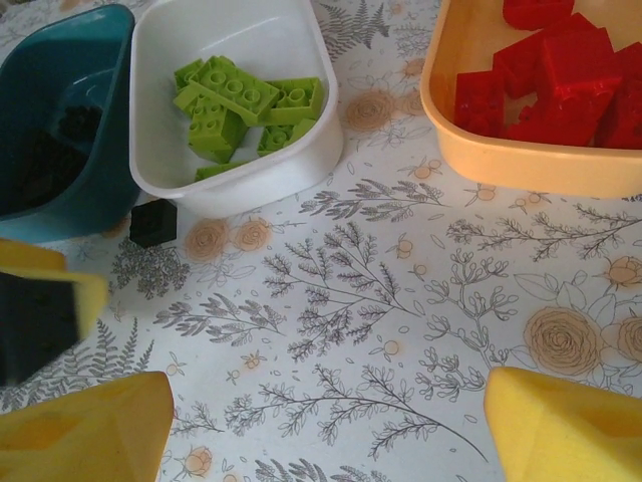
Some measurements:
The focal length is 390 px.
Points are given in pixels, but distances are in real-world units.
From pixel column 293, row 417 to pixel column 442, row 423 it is 9.1 centimeters.
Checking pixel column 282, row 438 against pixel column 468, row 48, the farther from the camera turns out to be pixel column 468, row 48.
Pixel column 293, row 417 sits 24.7 centimeters from the camera.
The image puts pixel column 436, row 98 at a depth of 25.1 centimeters.
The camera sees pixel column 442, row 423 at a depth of 22.2 centimeters.
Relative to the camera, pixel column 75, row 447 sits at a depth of 6.1 centimeters.
